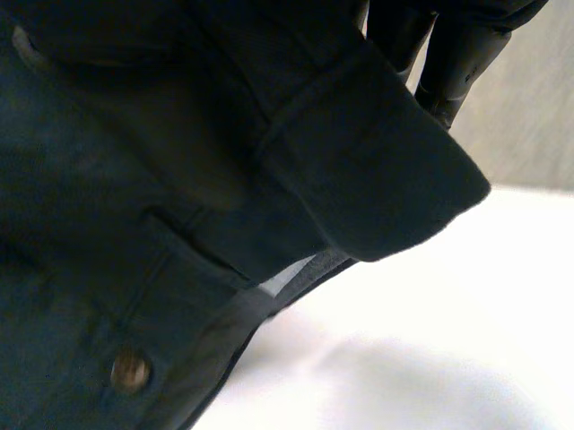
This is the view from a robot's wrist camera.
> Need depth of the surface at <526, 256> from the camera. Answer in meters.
~0.374 m.
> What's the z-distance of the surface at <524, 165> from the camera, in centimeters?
~52.4 cm.
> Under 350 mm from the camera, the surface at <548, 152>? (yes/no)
No.
